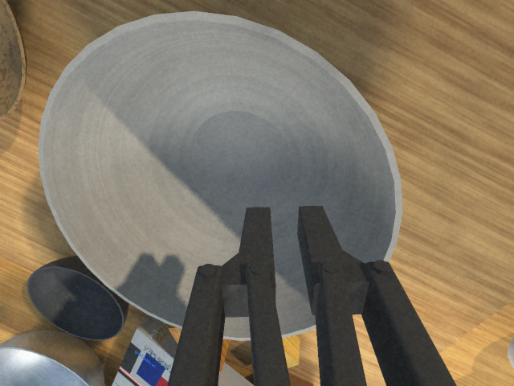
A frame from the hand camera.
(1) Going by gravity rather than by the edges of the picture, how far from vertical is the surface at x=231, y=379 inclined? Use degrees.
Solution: 0
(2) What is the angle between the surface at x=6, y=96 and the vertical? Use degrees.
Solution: 48
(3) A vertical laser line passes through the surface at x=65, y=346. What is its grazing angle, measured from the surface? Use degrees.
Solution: 26
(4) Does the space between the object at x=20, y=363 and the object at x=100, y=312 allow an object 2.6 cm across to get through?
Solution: yes
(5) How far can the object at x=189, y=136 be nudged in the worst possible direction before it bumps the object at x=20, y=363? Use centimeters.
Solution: 20.6
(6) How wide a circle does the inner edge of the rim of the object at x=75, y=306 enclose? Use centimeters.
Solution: 9.3
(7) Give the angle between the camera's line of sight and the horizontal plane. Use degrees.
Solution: 60
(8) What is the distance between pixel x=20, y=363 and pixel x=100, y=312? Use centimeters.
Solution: 18.8
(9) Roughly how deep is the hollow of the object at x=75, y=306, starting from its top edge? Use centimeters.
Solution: 3.9
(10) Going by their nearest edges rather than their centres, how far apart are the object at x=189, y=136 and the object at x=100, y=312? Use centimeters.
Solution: 6.6
